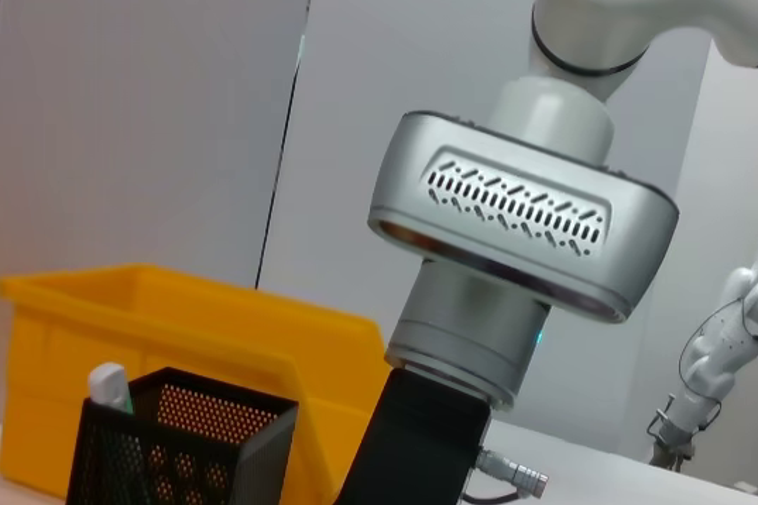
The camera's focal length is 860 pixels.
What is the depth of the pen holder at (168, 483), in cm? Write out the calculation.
Physical size ≈ 9.4 cm
Edge pixels: (71, 464), (278, 501)
Apparent size = sqrt((278 - 71)^2 + (501 - 464)^2) = 210 px
Distance from the camera = focal length * physical size / apparent size = 860 * 9.4 / 210 = 38.5 cm
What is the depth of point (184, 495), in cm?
35.4
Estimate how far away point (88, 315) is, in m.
0.477
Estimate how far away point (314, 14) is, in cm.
89.1
